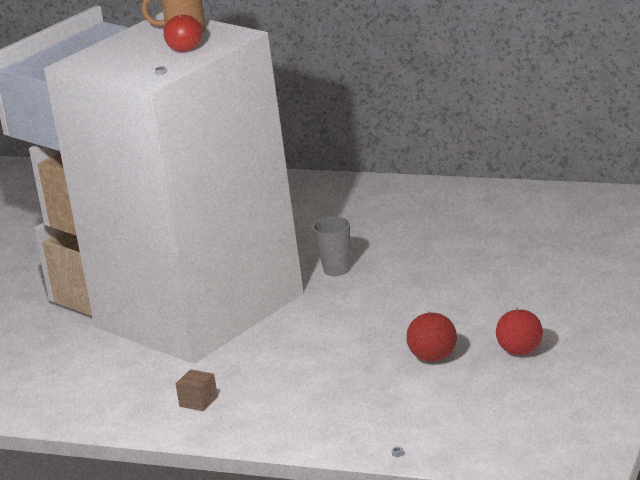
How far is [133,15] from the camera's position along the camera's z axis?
390.4 centimetres

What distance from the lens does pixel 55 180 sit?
336.4cm

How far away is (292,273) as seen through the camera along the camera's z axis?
11.262 feet

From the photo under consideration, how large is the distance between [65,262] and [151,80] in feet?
1.59

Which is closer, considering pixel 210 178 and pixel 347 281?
pixel 210 178

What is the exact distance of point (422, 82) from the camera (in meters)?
3.75

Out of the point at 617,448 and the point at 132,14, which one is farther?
the point at 132,14

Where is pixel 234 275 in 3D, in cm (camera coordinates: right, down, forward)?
(-14.7, 6.1, 331.6)

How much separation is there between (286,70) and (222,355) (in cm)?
76.6

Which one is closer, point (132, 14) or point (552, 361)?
point (552, 361)

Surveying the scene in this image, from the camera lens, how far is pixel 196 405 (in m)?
3.15

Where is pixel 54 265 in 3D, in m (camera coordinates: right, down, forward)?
(-0.478, 0.046, 3.479)

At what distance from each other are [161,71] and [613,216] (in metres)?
0.96

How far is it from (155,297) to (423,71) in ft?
2.58

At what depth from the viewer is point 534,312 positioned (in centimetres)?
331.1

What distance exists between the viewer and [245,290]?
10.980 feet

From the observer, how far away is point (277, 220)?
337.0cm
